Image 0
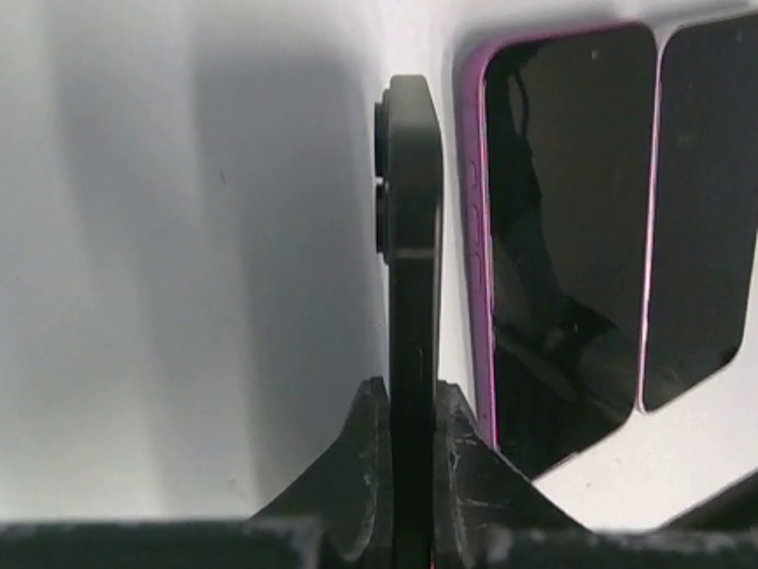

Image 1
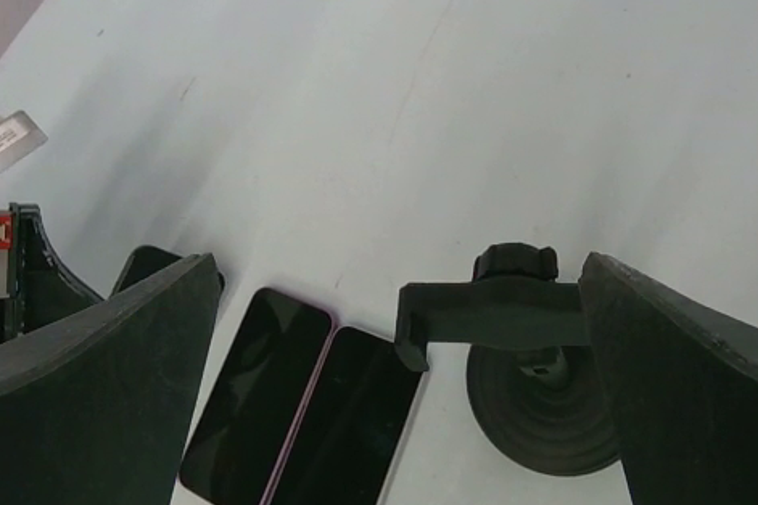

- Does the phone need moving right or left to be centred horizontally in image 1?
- right
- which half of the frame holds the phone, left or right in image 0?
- right
